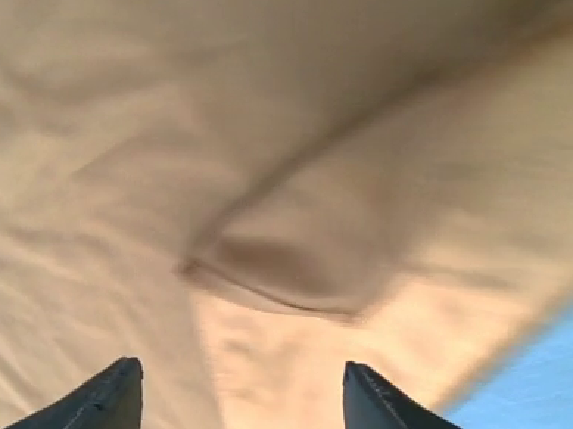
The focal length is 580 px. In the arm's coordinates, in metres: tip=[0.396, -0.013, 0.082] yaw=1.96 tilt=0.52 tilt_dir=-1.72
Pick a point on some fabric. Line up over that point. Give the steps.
Fabric: at (18, 128)
Going straight down, the gripper lands at: (332, 251)
Offset right in the image ≈ -0.134 m
Offset up in the image ≈ 0.025 m
Image right, in the arm's axes = (cos(yaw), sin(yaw)) = (cos(1.96), sin(1.96)) = (-0.379, 0.925)
Image up, in the arm's axes = (-sin(yaw), cos(yaw)) = (-0.925, -0.379)
Move = offset right × image right + offset up × image up = -0.134 × (-0.379, 0.925) + 0.025 × (-0.925, -0.379) = (0.028, -0.133) m
New position = tip + move = (0.396, -0.013) + (0.028, -0.133) = (0.424, -0.146) m
Length of the move = √(0.028² + (-0.133)²) = 0.136 m
Lined up to begin with (within 0.02 m)? 0.136 ≥ 0.02, so no
